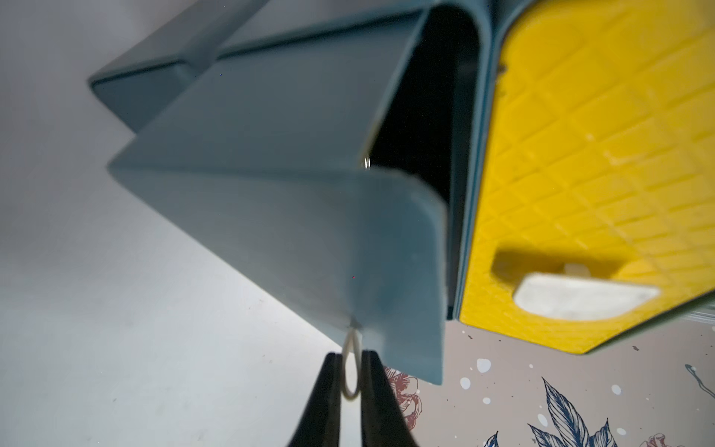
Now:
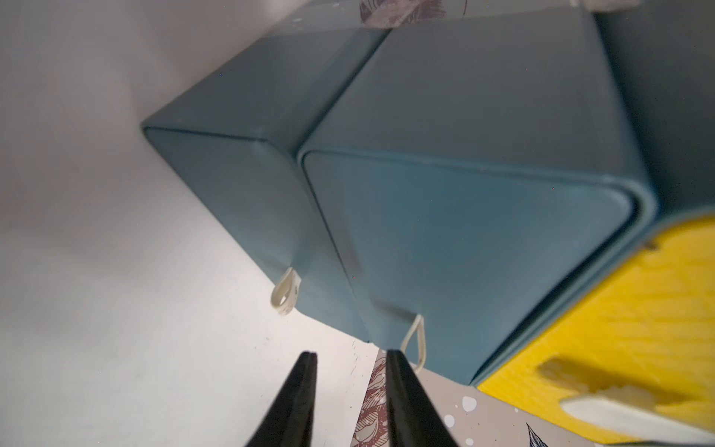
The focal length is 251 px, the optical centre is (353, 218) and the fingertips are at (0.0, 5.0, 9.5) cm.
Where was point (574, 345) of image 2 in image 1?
[505, 228]
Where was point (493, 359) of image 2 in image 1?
[455, 274]
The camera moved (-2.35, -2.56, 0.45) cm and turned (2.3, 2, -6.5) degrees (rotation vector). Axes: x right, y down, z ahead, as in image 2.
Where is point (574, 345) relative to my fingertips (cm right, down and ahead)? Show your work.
In image 1: (505, 228)
Lens distortion: small
Corrected for the turn = (505, 228) rotated by (-2.3, -2, 6.5) degrees = (491, 254)
Parallax in y = 254 − 345 = -91 px
Pixels from centre = 254 − 218 = 36 px
Depth = (focal length × move down − pixels from centre × move ahead) ÷ parallax = (251 × (-2.56) − 36 × 0.45) ÷ (-91) = (-642.56 − 16.2) ÷ (-91) = -658.76 ÷ (-91) = 7.2 cm
Right of the camera ≈ 6.4 cm
Down from the camera ≈ 3.5 cm
From the fingertips = (right, down, depth) − fingertips = (6.4, 3.5, 7.2) − (0.0, 5.0, 9.5) = (6.4, -1.5, -2.3) cm
Would the fingertips close on that exact spot? no
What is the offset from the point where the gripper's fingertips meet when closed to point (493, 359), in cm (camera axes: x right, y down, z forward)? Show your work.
In image 1: (455, 274)
Lens distortion: small, but non-square pixels can throw off triangulation
Estimated depth ≈ 11.3 cm
Right of the camera ≈ 6.3 cm
Down from the camera ≈ 6.0 cm
From the fingertips = (right, down, depth) − fingertips = (6.3, 6.0, 11.3) − (0.0, 5.0, 9.5) = (6.3, 1.0, 1.8) cm
Would the fingertips close on that exact spot? no
